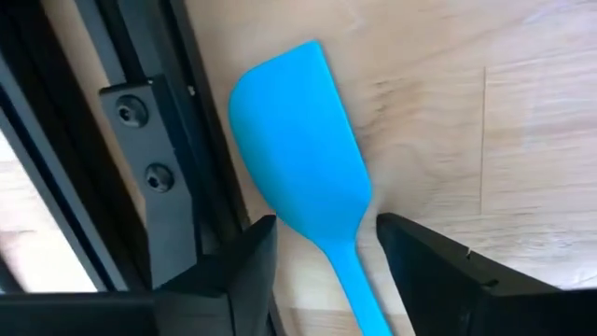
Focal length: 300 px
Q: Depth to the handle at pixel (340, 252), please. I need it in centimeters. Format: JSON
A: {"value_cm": 11.8}
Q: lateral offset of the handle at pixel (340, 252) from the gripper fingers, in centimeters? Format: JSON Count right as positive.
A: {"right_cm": 0.5}
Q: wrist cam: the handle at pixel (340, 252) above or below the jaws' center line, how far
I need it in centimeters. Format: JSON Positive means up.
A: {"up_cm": -1.5}
